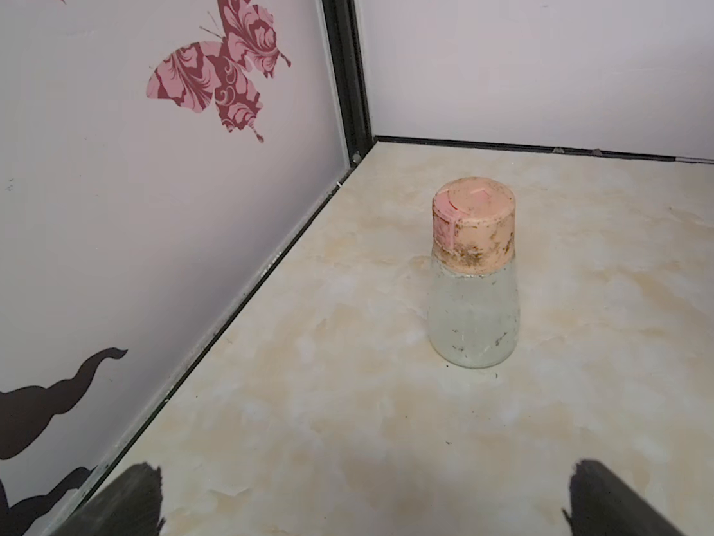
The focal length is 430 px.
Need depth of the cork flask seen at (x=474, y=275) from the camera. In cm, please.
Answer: ~24.4 centimeters.
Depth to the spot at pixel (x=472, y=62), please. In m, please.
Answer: ~0.487 meters.
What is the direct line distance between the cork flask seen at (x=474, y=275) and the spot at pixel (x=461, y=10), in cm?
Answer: ~34.7 centimeters.
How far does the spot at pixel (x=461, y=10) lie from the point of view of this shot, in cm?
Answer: ~45.9 centimeters.
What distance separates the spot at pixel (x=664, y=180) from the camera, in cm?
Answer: ~41.0 centimeters.
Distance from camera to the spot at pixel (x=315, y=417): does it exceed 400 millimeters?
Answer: Nope.
